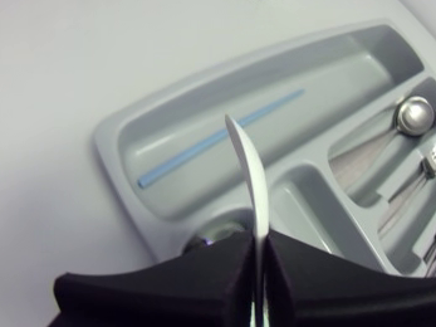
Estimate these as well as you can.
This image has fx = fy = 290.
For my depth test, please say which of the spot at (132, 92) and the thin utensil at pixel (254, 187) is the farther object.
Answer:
the spot at (132, 92)
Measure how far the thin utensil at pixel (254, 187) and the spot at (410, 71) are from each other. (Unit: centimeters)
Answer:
30.8 cm
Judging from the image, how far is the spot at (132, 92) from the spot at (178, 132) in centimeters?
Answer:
5.6 cm
